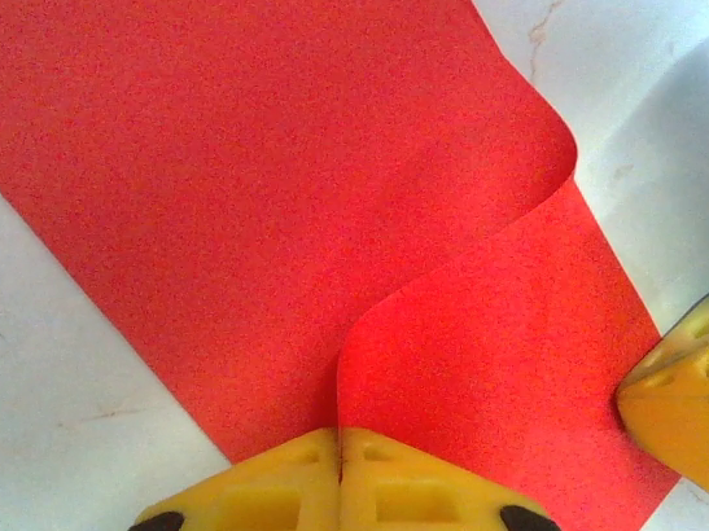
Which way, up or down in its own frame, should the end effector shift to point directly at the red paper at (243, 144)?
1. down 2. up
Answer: 2
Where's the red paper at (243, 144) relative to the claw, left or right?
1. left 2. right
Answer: 1
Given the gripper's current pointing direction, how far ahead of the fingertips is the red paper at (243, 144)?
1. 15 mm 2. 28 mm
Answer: 2
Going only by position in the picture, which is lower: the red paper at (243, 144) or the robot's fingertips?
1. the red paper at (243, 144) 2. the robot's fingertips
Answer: 2
